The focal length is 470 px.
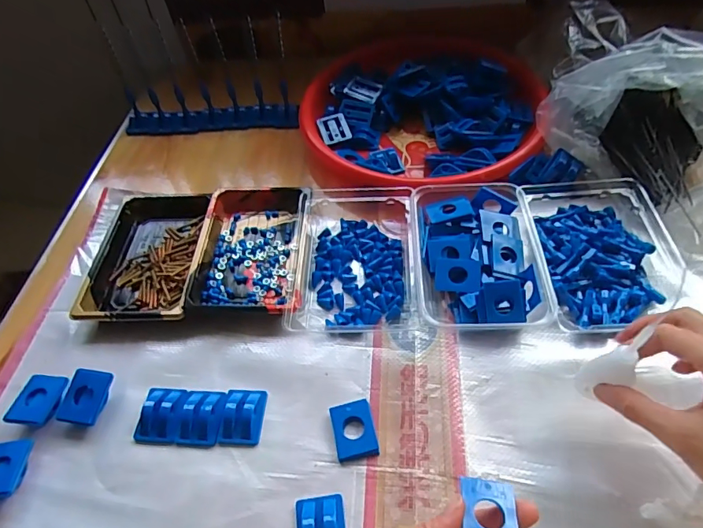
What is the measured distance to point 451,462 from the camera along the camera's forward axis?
0.348 metres

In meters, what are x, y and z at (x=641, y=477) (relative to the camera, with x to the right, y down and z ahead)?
(0.209, 0.153, 0.335)

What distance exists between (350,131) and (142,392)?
0.379m

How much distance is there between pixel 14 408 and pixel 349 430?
281 mm

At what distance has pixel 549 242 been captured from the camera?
45.7 centimetres

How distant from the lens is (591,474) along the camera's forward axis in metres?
0.339

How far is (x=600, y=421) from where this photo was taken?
36.0 centimetres

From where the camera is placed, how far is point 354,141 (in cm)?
57.9

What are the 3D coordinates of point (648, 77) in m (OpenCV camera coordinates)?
(0.300, -0.188, 0.471)

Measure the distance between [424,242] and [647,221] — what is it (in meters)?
0.222

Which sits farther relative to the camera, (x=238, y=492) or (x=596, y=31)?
(x=596, y=31)

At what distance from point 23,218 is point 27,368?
2.766 ft

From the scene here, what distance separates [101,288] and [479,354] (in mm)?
376

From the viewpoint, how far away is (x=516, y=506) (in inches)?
10.70

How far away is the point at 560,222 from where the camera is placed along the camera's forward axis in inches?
18.47

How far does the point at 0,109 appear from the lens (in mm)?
1069

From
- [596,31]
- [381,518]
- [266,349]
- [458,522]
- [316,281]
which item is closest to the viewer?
[458,522]

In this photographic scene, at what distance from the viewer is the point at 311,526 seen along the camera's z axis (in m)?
0.321

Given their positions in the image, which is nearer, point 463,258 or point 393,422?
point 393,422

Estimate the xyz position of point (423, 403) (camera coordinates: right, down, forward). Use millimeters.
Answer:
(58, 113, 379)

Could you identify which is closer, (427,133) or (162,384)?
(162,384)

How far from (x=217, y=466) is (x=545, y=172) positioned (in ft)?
1.416

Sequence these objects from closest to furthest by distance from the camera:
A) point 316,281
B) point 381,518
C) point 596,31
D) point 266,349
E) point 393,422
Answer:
point 381,518, point 393,422, point 266,349, point 316,281, point 596,31
